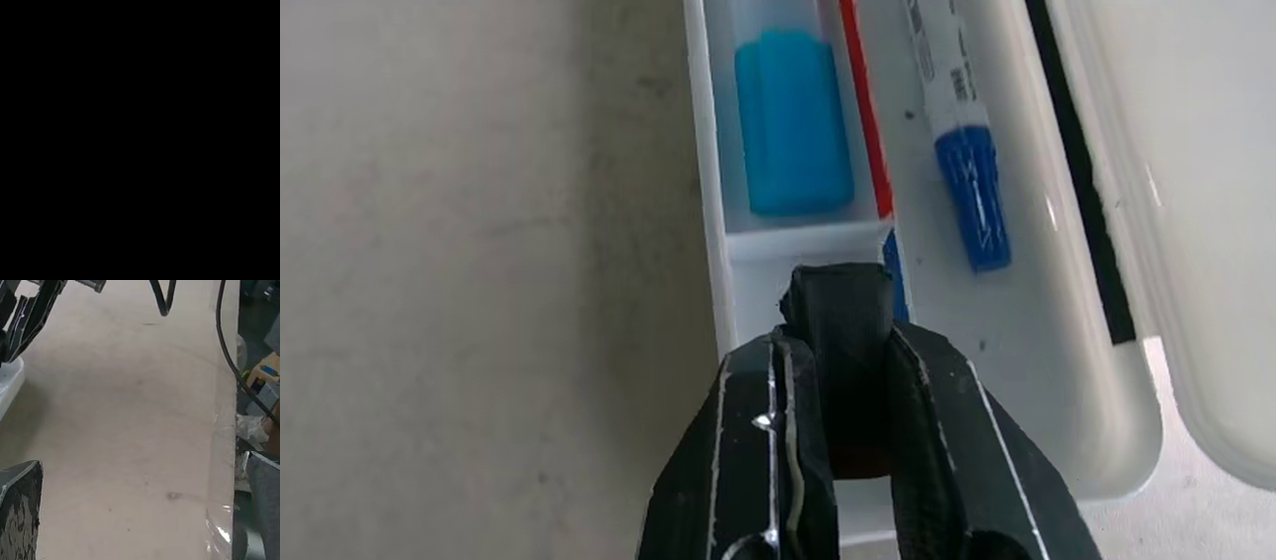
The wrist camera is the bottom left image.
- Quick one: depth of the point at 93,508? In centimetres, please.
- Around 25.8 cm.
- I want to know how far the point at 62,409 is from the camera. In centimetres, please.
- Around 32.3 cm.
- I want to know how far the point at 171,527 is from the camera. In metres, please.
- Around 0.264 m.
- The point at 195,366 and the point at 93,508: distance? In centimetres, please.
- Around 22.5 cm.
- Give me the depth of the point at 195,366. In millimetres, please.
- Around 429 mm.
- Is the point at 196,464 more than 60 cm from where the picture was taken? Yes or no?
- No.
